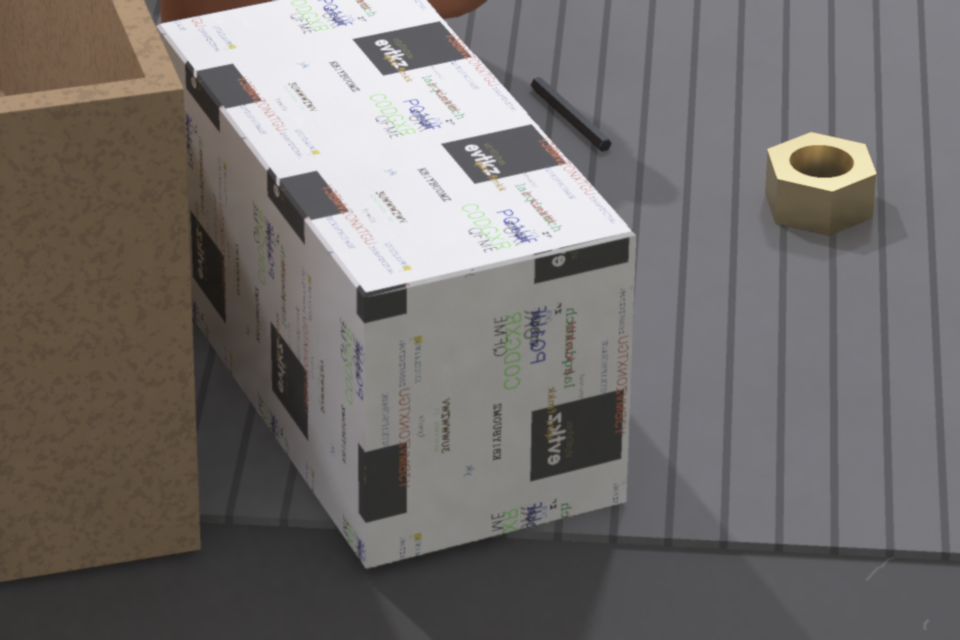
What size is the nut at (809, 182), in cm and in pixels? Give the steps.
True size: about 2.8 cm
Edges: (766, 180), (874, 187)
Size in pixels = sqrt((874 - 766)^2 + (187 - 180)^2) = 108 px
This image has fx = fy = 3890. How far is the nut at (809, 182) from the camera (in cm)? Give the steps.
Distance = focal length * true size / size in pixels = 3890 * 2.8 / 108 = 100.9 cm
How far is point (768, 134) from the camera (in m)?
1.038
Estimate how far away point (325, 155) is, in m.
0.883
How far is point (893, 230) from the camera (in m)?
0.998
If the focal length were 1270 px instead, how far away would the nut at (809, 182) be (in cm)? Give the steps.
Distance = focal length * true size / size in pixels = 1270 * 2.8 / 108 = 32.9 cm
